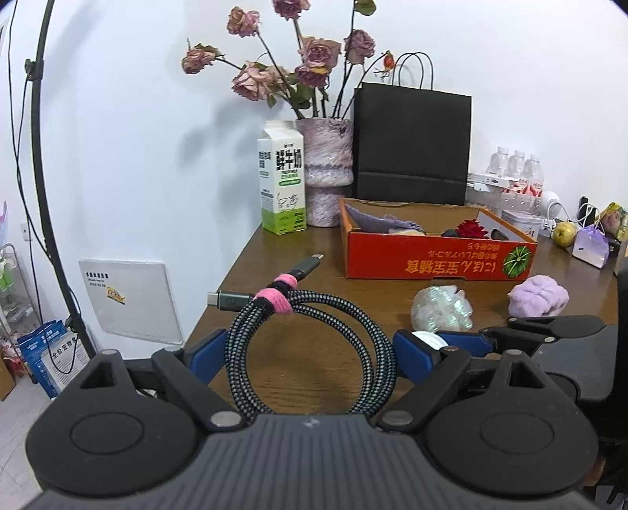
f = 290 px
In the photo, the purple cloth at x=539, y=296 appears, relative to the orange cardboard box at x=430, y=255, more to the right.
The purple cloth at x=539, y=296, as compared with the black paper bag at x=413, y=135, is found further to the right in the image.
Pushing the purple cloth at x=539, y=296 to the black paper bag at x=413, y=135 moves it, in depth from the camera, farther
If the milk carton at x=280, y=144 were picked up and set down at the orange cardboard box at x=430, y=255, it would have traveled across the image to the right.
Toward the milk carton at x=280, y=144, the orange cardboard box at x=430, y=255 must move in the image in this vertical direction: up.
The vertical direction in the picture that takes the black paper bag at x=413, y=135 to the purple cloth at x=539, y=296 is down.
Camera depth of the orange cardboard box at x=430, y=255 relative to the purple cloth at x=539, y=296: farther.
